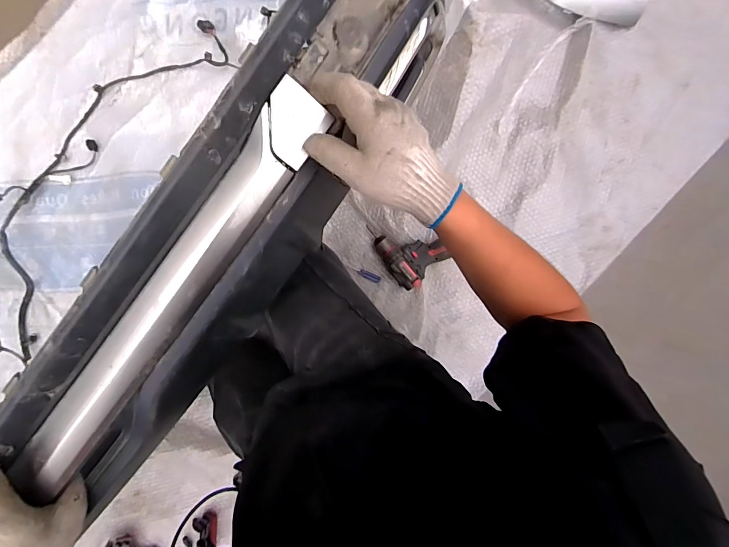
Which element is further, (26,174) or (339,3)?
(26,174)

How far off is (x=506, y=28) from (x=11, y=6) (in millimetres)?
1200

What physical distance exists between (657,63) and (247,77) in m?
1.012

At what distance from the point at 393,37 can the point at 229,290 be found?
30.1cm

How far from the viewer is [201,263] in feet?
1.115

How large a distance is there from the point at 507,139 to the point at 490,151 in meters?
0.046

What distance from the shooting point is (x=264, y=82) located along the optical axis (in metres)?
0.310

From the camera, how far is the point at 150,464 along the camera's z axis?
89.5cm

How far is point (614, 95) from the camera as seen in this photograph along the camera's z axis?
81.7 cm

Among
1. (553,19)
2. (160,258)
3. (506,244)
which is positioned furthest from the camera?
(553,19)

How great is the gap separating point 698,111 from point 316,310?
95.5 cm

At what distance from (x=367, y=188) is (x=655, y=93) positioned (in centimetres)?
89.6

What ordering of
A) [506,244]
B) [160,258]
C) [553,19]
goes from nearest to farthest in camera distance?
[160,258], [506,244], [553,19]

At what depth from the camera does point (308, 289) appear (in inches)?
21.74

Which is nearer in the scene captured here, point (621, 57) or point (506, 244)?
point (506, 244)

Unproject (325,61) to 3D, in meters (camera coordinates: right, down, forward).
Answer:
(-0.036, -0.196, 0.339)

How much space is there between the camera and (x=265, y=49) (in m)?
0.301

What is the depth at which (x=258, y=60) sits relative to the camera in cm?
30.1

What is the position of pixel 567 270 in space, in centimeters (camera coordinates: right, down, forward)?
(48.7, -0.8, 87.6)

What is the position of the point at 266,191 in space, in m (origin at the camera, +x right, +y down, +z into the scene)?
(-0.092, -0.077, 0.343)

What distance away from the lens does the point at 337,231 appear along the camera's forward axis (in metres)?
0.862

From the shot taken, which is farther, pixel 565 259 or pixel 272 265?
pixel 565 259

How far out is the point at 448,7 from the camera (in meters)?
0.763
